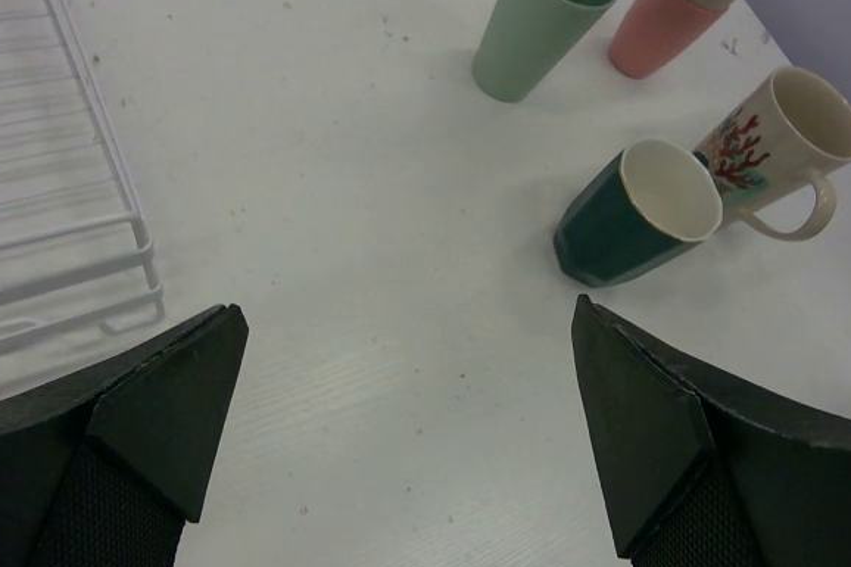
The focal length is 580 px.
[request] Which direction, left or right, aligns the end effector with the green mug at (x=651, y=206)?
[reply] From what I can see, right.
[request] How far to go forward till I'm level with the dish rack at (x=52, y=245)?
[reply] 6.2 inches along the approach axis.
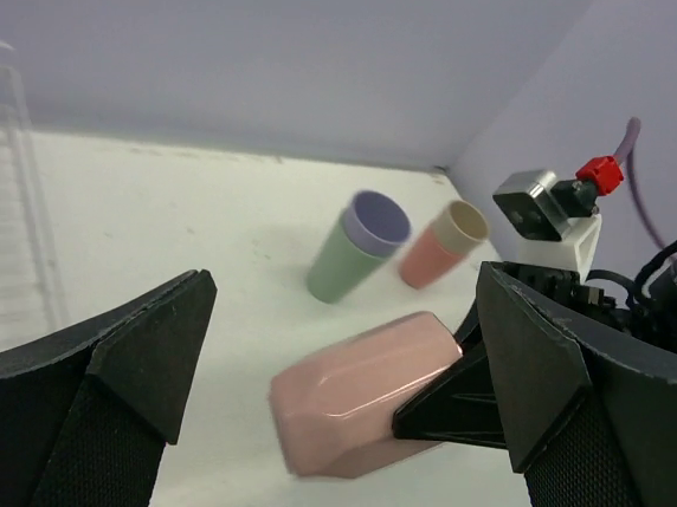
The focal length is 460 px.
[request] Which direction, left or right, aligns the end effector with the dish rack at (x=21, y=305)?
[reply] From what I can see, left.
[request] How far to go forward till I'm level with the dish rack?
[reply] 6.3 inches along the approach axis.
